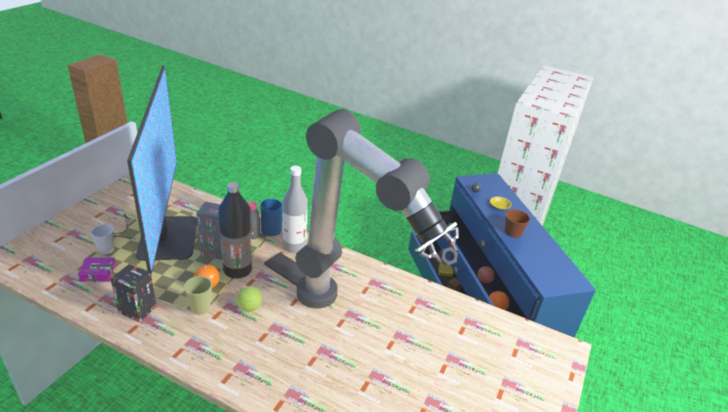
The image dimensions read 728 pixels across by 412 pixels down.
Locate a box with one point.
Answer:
(96, 269)

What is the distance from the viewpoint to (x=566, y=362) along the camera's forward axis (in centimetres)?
152.8

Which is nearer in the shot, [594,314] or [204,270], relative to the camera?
[204,270]

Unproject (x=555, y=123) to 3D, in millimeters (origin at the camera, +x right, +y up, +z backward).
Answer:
(817, 353, -2361)

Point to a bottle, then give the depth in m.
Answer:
(254, 221), 1.798 m

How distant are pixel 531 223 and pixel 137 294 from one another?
1425 mm

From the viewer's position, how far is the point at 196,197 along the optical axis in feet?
6.584

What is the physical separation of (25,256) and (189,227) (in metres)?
0.483

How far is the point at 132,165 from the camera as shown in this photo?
4.327 feet

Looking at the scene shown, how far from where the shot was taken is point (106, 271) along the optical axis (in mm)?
1616

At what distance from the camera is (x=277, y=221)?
1.838m

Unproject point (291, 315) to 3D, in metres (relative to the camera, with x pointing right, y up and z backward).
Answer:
(-0.207, -0.312, -1.582)

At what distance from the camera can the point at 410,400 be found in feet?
4.543

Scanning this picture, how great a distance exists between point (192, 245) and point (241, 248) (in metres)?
0.245

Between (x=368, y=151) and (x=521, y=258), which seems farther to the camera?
(x=521, y=258)

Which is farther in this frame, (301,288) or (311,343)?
(301,288)

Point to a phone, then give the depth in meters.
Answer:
[285,268], 1.730 meters

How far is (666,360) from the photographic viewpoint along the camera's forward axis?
246.0 centimetres

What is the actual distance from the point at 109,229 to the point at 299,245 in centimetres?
58.9

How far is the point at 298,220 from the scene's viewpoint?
1728 mm
